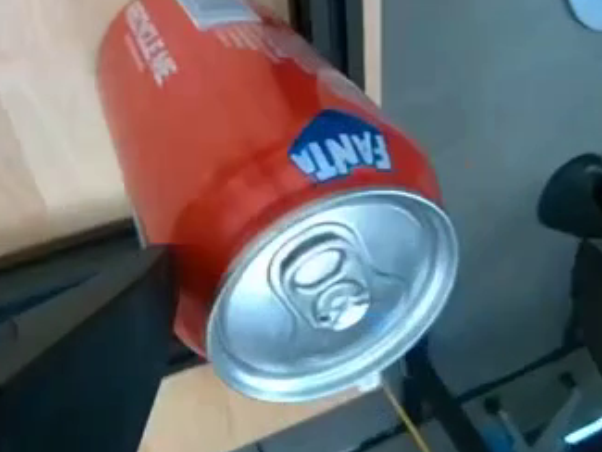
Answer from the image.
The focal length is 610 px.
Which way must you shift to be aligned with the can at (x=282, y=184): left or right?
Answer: Left
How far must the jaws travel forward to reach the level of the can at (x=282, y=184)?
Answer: About 9 mm
